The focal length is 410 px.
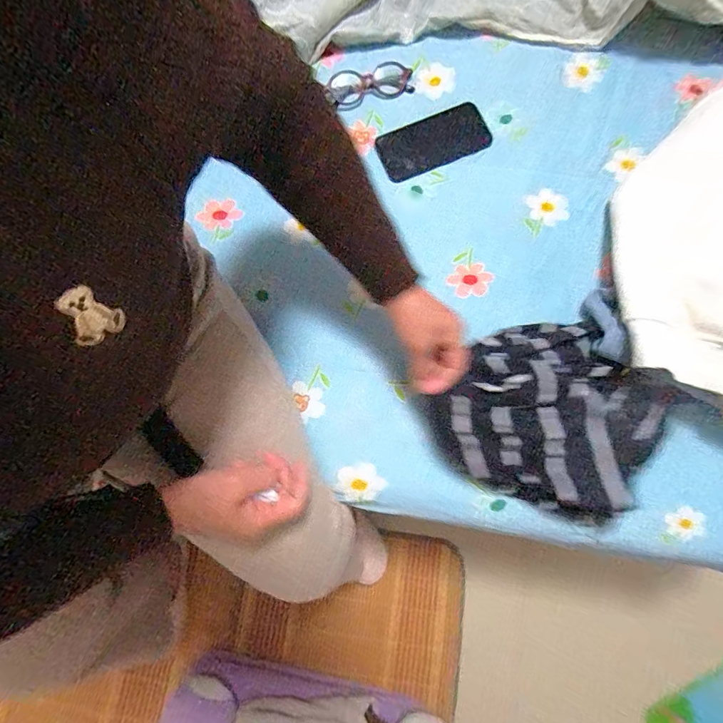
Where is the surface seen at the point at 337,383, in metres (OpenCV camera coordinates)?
(-0.030, 0.029, 0.521)

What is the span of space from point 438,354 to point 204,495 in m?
0.26

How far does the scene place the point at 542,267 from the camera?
56.4 centimetres

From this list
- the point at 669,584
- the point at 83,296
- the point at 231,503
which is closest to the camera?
the point at 83,296

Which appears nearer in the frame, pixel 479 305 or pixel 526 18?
pixel 479 305

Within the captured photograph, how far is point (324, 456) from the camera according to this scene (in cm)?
50.0

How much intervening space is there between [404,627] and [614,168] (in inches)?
38.88

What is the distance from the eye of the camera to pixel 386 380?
1.709ft

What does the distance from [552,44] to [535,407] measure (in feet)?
1.92

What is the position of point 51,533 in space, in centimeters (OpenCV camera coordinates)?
(-24.9, 13.8, 32.8)

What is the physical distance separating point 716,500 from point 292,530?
0.50 metres

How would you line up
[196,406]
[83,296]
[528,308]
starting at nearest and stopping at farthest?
[83,296] < [196,406] < [528,308]

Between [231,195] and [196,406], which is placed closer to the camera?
[196,406]

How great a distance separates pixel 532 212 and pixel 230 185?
0.44m

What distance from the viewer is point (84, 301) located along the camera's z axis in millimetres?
198

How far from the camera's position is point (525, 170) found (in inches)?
23.74

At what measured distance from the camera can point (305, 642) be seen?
95.4 centimetres

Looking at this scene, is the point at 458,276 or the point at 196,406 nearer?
the point at 196,406

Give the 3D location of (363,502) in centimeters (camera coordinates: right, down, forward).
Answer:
(0.2, 17.8, 51.5)

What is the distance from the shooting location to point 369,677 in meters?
0.92

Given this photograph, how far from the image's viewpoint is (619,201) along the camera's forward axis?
569 mm

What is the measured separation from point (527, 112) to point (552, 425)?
483mm

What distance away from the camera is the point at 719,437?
50.1 cm
